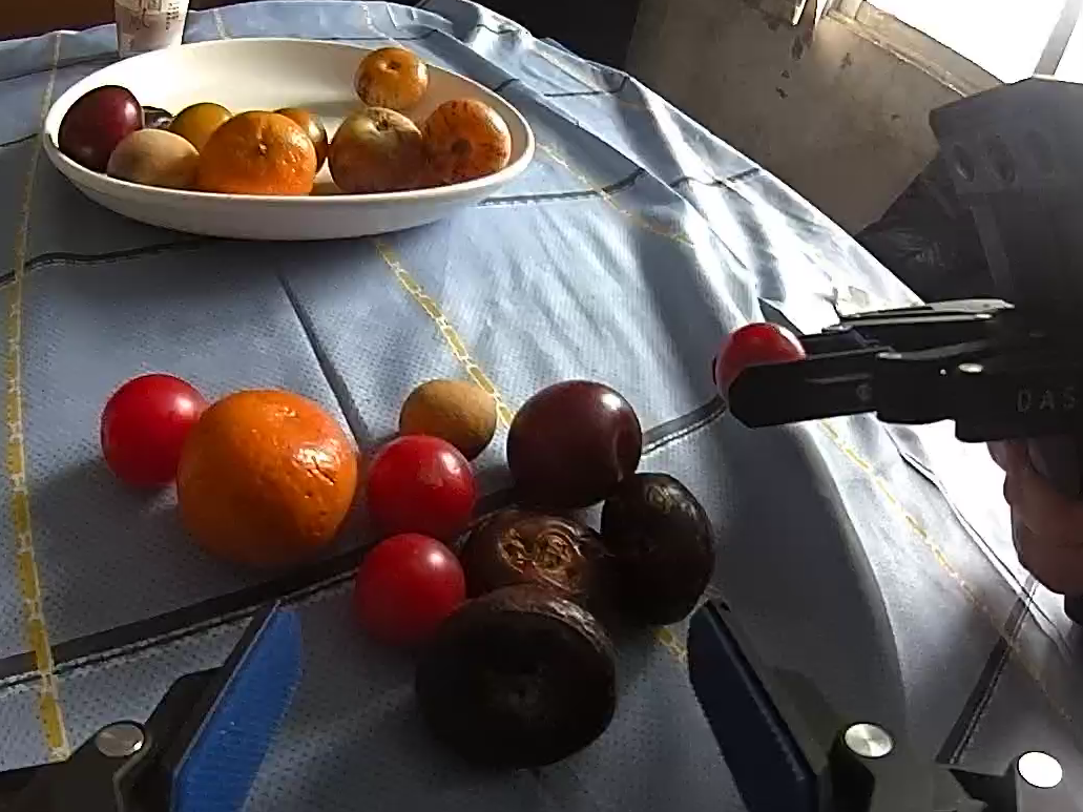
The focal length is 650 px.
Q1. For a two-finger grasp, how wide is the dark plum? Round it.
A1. approximately 4 centimeters

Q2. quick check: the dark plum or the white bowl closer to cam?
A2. the dark plum

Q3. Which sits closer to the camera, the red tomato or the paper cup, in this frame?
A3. the red tomato

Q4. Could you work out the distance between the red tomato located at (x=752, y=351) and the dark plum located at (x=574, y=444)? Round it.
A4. approximately 6 centimeters

